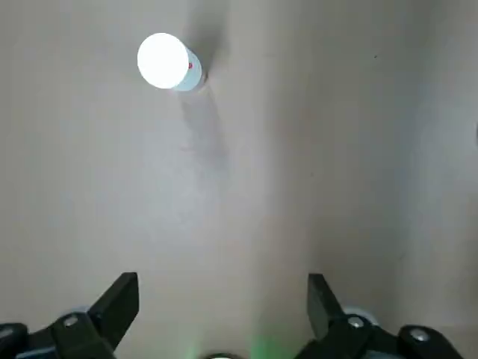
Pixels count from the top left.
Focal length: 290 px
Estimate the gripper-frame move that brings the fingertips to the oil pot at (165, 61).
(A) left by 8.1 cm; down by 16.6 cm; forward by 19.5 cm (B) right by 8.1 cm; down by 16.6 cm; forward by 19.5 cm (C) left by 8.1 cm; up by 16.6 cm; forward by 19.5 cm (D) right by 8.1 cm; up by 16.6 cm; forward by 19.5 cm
C
